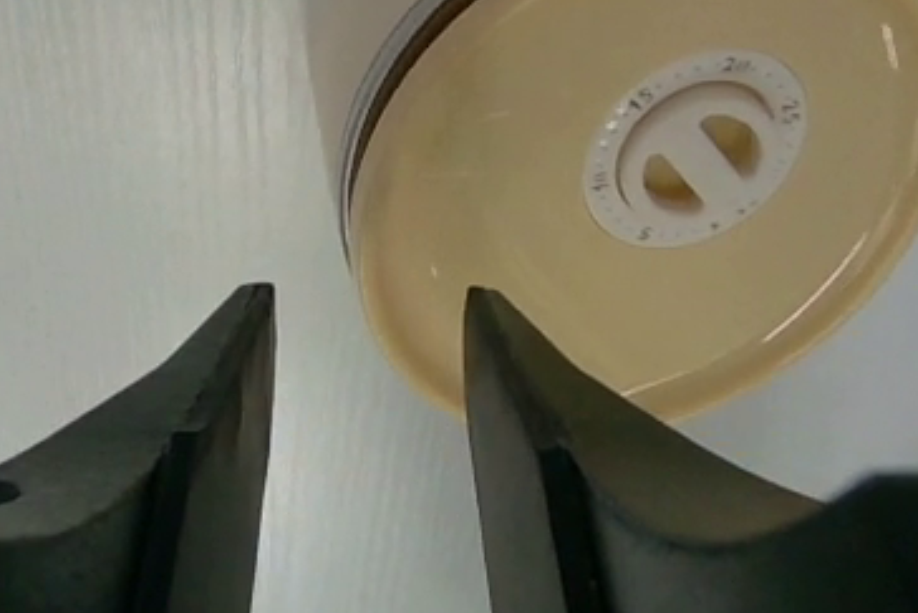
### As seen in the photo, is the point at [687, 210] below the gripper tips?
No.

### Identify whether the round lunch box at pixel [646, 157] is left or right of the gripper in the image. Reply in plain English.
right

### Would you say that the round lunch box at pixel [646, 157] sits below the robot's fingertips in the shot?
No.

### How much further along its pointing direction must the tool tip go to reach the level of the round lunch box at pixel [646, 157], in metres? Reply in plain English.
About 0.035 meters.

